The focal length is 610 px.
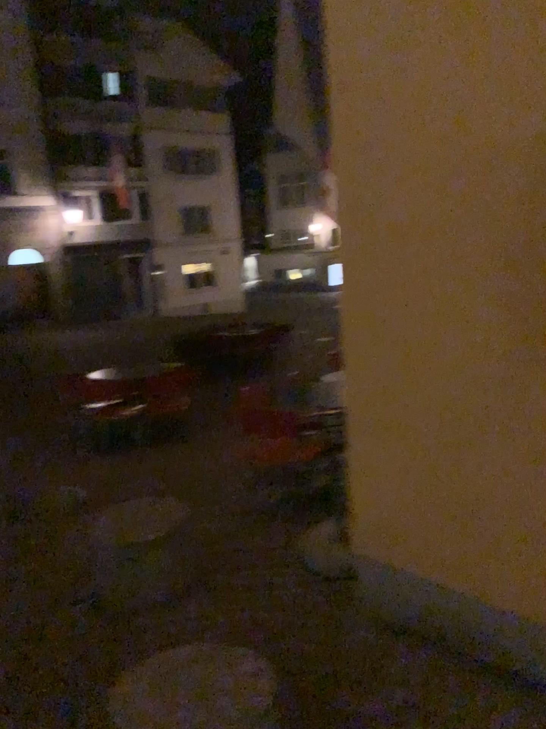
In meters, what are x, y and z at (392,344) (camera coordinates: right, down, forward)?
(0.46, -0.05, 2.31)

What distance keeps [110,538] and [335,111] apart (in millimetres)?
2160

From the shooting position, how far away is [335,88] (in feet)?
7.36

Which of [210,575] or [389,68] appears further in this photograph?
[210,575]

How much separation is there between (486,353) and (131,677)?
149 centimetres

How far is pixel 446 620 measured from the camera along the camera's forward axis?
2367mm

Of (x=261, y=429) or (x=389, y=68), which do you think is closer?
(x=389, y=68)

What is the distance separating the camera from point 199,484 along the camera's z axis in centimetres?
471

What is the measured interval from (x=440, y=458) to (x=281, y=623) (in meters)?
1.09

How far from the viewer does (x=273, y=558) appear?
11.1 ft

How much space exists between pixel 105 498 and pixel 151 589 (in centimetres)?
173

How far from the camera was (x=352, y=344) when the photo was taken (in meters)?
2.44

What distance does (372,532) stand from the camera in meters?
2.56

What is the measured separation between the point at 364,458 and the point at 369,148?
121 centimetres

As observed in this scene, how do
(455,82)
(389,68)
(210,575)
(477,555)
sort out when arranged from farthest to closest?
(210,575) > (477,555) > (389,68) > (455,82)

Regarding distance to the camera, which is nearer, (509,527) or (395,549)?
(509,527)

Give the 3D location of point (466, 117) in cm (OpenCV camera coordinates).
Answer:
(62, -76, 193)

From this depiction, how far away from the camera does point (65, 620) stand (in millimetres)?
2854

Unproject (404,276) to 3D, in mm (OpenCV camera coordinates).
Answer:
(479, -291, 2213)

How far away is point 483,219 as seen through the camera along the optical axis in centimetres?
195

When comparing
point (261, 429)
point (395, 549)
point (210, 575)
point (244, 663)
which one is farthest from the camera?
point (261, 429)

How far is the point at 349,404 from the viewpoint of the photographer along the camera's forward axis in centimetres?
254

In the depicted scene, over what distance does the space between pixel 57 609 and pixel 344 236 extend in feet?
7.36
